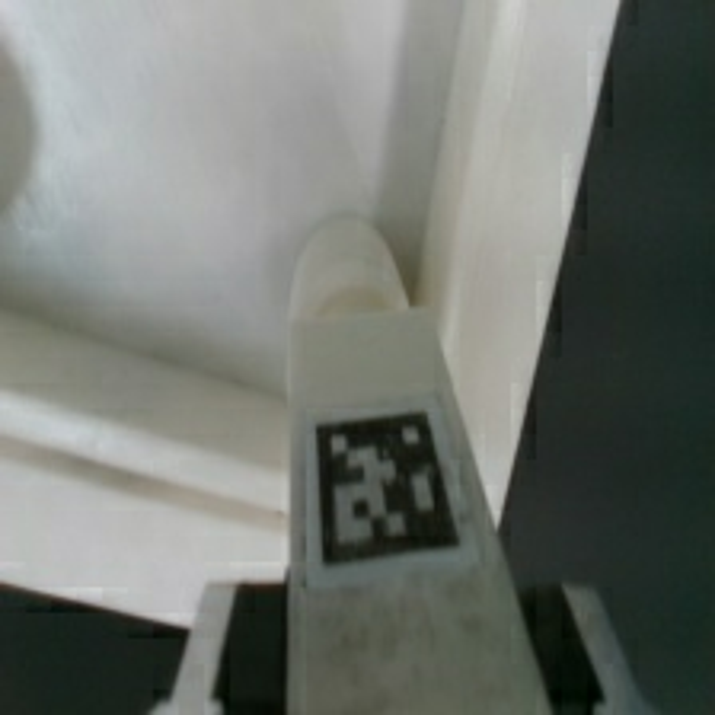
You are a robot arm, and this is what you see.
The distance between the lens and the surface at (x=119, y=81) is 12.7 cm.
The surface at (x=7, y=509) and the surface at (x=119, y=81) are 6.5 cm apart.
The surface at (x=633, y=250) appears at a camera distance of 15.5 cm.
The estimated depth of the surface at (x=295, y=151) from the camera is 13.5 cm.
